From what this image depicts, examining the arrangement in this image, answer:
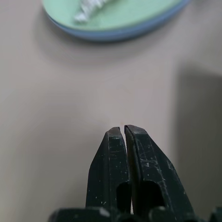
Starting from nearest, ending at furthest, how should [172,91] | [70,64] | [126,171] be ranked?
[126,171], [172,91], [70,64]

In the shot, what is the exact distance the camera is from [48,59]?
0.208m

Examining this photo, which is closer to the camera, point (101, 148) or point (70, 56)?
point (101, 148)

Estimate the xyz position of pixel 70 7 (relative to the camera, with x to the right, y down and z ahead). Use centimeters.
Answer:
(-5.0, -12.8, 22.1)

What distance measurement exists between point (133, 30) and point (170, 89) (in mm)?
72

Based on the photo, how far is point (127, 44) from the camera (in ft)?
0.627

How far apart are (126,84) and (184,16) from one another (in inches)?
3.81

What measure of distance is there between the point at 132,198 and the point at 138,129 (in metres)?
0.031

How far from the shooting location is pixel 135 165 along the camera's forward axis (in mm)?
68

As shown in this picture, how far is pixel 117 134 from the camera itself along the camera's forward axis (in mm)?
83

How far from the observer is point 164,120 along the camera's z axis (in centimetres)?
15.3

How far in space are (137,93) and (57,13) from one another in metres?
0.142

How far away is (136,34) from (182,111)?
0.310 feet

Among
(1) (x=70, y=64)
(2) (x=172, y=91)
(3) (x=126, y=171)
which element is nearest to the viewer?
(3) (x=126, y=171)

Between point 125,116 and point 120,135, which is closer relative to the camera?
point 120,135

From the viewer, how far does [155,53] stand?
0.590 feet

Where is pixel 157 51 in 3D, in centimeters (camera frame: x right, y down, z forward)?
(4.6, -5.9, 18.0)

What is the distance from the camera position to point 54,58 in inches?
8.14

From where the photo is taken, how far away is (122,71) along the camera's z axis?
181 mm

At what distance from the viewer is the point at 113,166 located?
66 mm

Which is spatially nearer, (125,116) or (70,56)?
(125,116)

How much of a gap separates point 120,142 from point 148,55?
129 millimetres

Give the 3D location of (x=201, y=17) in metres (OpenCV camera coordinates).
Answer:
(0.091, -0.095, 0.184)
